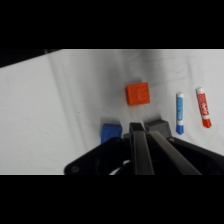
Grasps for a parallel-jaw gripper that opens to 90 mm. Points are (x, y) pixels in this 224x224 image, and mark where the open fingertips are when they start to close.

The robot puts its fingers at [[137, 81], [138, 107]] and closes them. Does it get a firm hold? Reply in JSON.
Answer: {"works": true}

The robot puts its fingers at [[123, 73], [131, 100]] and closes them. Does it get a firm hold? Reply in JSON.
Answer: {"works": false, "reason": "finger_hits_object"}

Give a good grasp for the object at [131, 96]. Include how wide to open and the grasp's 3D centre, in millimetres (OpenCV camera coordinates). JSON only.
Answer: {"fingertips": [[123, 97], [149, 92]], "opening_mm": 77, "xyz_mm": [70, -53, 348]}

